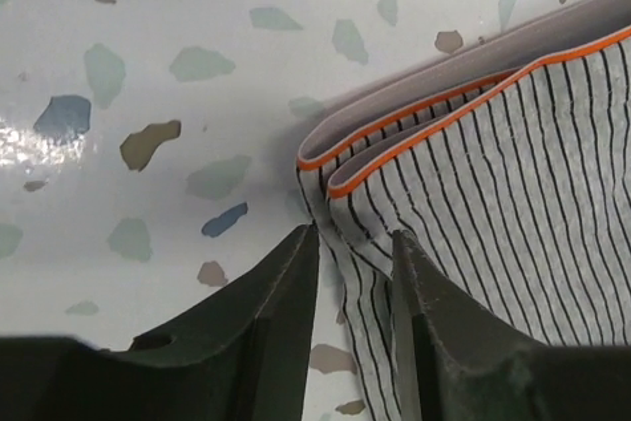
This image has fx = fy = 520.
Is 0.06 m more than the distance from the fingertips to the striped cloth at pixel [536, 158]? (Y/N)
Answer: N
